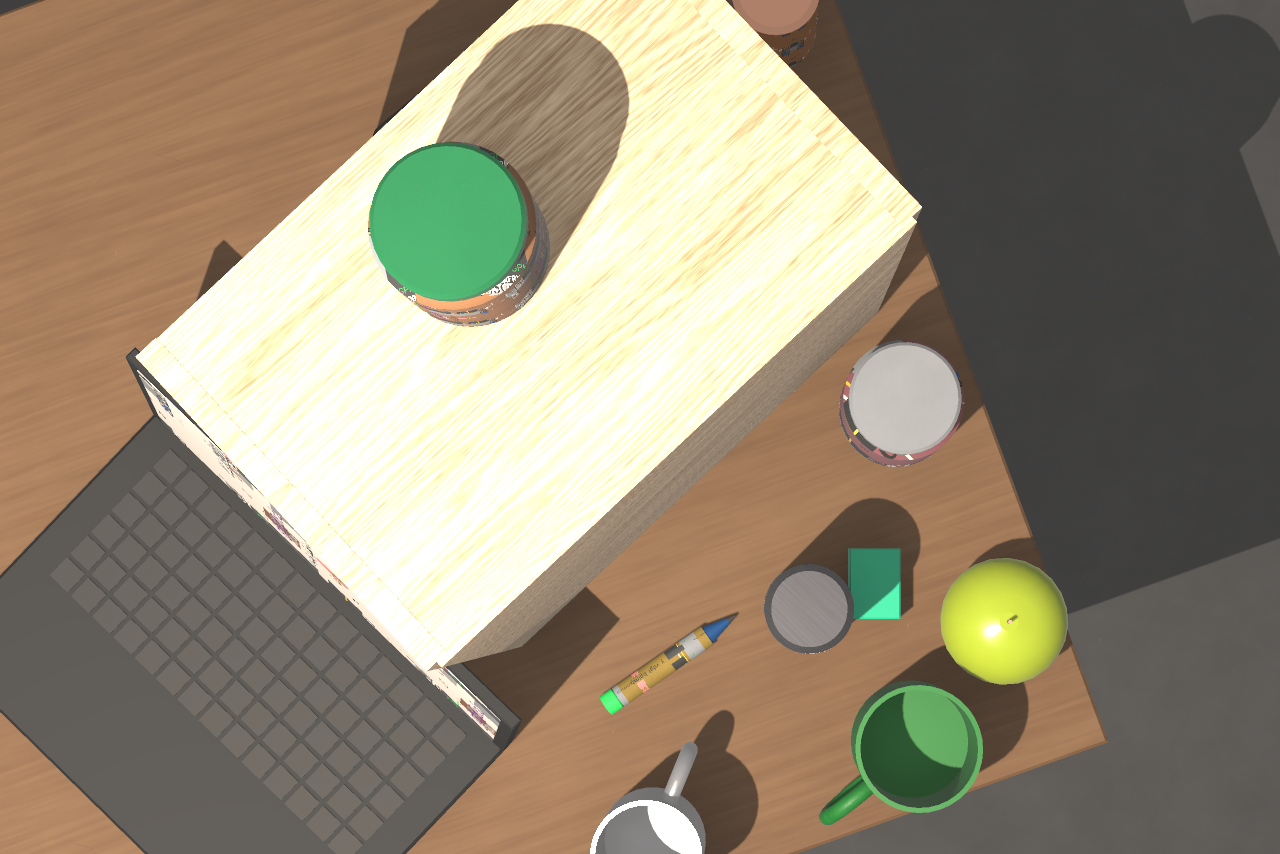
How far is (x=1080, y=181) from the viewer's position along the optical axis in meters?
2.630

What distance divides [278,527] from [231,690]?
4.83 inches

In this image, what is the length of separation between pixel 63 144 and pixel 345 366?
56.9 cm

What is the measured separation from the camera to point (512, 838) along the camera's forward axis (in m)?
1.884

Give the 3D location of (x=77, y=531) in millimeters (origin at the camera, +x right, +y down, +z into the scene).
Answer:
(-359, 67, 1893)

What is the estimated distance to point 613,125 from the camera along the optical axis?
1424 millimetres

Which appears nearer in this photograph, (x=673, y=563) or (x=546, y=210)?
(x=546, y=210)

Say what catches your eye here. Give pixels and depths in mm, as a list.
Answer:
- can [809, 608]: 1750 mm

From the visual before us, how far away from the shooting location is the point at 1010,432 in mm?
2621

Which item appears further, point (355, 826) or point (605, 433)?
point (355, 826)

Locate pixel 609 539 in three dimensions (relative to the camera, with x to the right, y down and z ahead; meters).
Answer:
(-0.017, 0.062, 1.638)

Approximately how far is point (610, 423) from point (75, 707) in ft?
2.004

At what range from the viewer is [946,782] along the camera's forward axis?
1.871 m

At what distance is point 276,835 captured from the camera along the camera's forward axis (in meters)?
1.878

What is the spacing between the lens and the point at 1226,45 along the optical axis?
8.634ft

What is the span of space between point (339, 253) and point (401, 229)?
12.2 cm

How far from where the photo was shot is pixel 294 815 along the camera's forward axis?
1.878m
